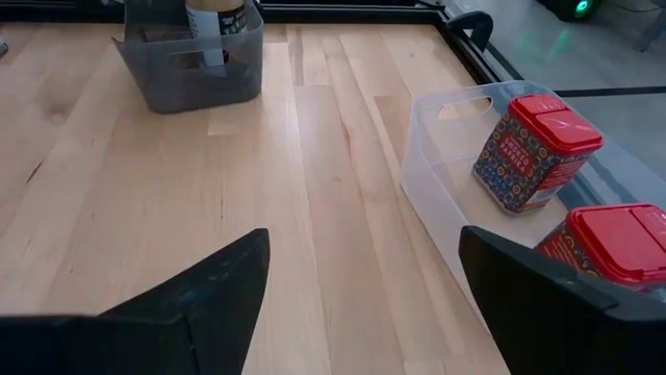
how much the gripper must go left-right, up-down and front-back for touching the grey bin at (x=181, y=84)? Roughly is fine. -> Left by 16 cm; up by 3 cm; forward by 26 cm
how far sideways is the label at (x=510, y=146) from the tool tip
Roughly is fine. -> Right by 14 cm
